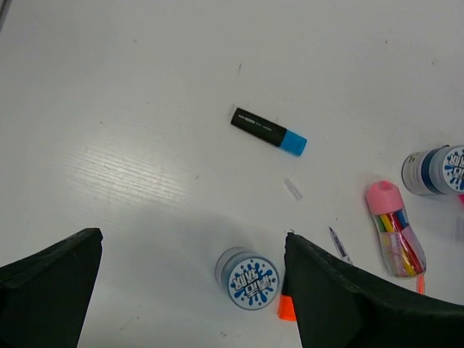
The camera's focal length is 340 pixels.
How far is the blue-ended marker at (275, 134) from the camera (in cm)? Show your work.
True span ~ 10.6 cm
Endpoints: (233, 114), (304, 149)
Span in the image = sqrt((304 - 233)**2 + (149 - 114)**2) = 79 px
Depth = focal length * true span / span in the image = 340 * 10.6 / 79 = 45.6 cm
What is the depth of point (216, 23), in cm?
45.3
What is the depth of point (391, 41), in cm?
49.1
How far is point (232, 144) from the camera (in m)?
0.456
